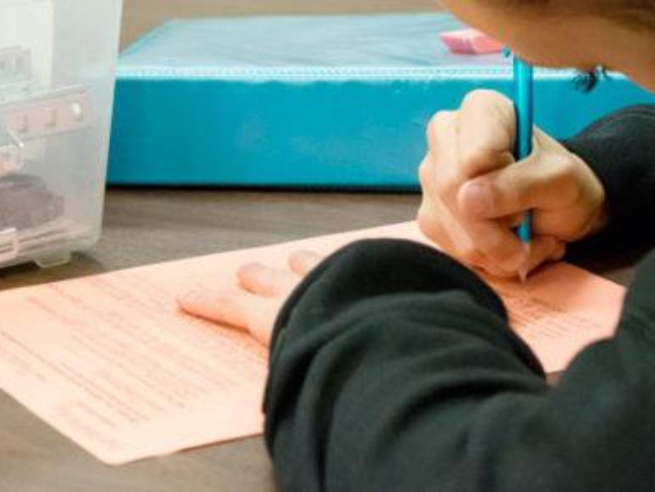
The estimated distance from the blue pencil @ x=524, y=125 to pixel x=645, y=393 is 0.39 metres.
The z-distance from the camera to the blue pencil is 1.20 metres.
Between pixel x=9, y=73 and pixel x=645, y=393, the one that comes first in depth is pixel x=645, y=393.
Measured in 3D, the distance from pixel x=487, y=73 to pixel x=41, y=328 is 0.35 metres.
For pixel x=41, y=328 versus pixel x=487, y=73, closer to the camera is pixel x=41, y=328.
